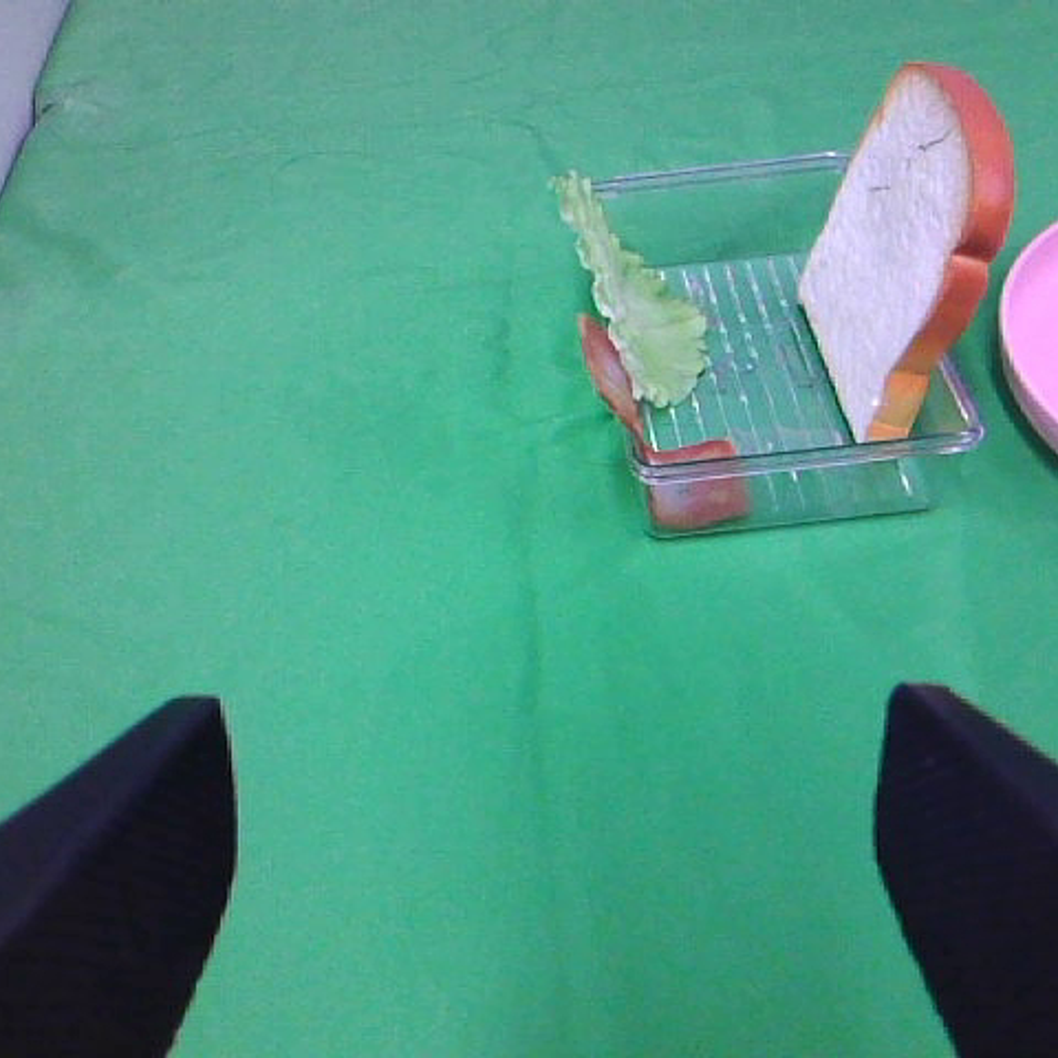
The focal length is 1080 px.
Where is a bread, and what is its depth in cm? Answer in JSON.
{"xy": [904, 247], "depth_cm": 42.7}
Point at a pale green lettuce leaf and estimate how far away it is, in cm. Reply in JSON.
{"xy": [655, 325], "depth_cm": 51.9}
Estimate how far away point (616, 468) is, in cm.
47.2
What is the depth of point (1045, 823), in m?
0.09
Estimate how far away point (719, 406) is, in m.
0.49
